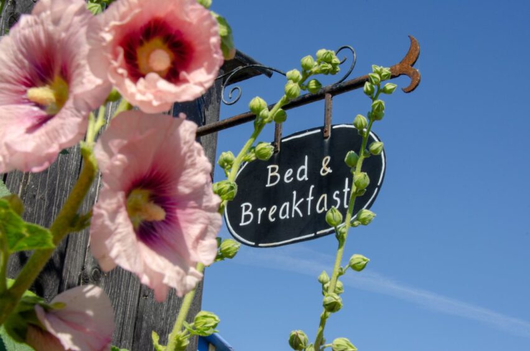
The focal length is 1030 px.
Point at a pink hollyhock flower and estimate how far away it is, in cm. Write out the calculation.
Pixel: (153, 202)
Edges: (142, 112), (165, 297)
Apparent span = √((165 - 142)² + (297 - 112)²) = 186 px
True span ≈ 10.5 cm
Depth = focal length × true span / apparent span = 1030 × 10.5 / 186 = 58.1 cm
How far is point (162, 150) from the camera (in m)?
0.58
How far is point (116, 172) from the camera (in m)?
0.57
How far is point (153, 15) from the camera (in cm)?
58.7
